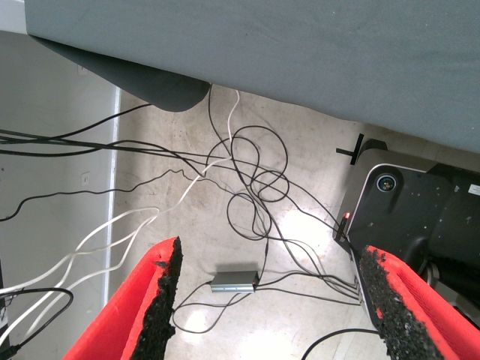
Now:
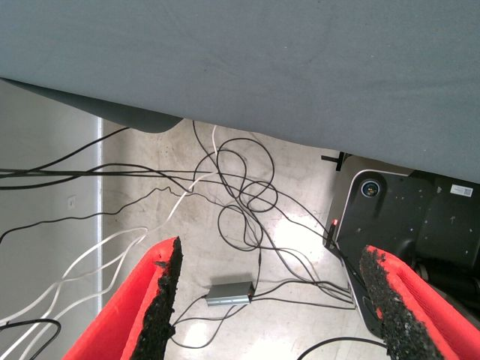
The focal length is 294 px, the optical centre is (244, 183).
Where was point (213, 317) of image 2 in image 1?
[216, 304]
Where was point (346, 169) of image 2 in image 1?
[361, 163]
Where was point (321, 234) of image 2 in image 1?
[332, 226]
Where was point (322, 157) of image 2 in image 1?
[338, 149]
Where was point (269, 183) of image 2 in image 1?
[281, 173]
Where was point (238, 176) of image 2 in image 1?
[250, 164]
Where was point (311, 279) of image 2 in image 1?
[317, 272]
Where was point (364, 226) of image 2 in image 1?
[377, 221]
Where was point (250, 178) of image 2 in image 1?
[262, 167]
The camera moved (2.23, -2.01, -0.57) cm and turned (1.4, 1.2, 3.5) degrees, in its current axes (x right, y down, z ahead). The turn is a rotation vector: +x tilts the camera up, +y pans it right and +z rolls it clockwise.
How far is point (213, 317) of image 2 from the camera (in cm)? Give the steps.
Match in image 1: (216, 304)
Lens distortion: small
Without the rotation = (216, 304) rotated by (-1.4, -1.2, -3.5) degrees = (217, 314)
Shift in x = 217 - 213 = 4 px, too small to triangulate
Depth by eye ≈ 155.4 cm
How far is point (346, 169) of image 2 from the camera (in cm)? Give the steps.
Match in image 1: (361, 163)
Lens distortion: small
Without the rotation = (361, 163) rotated by (-1.4, -1.2, -3.5) degrees = (353, 163)
Shift in x = 353 - 346 = 7 px, too small to triangulate
Depth by eye ≈ 97.5 cm
